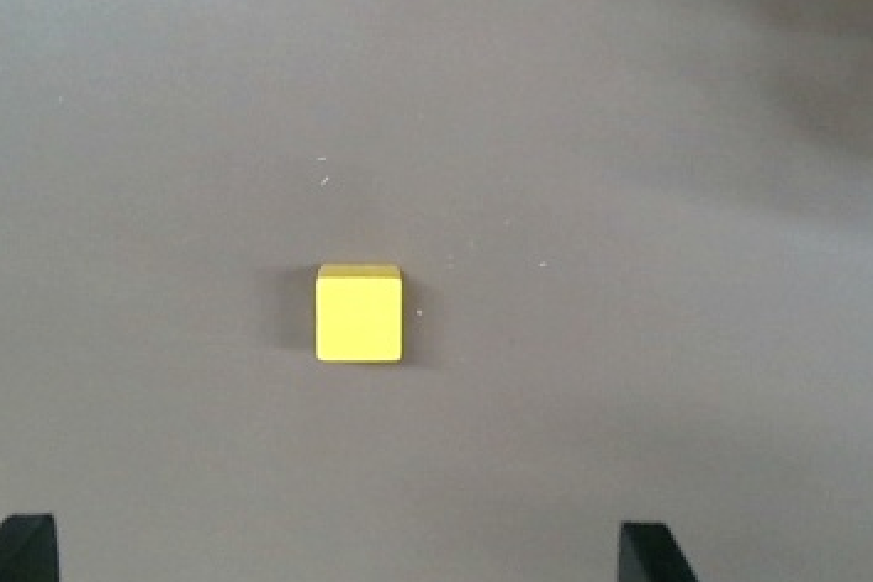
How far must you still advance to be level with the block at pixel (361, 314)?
15 inches
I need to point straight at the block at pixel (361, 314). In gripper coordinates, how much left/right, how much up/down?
left 1 inch; down 2 inches
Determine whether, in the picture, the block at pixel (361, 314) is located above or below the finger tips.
above
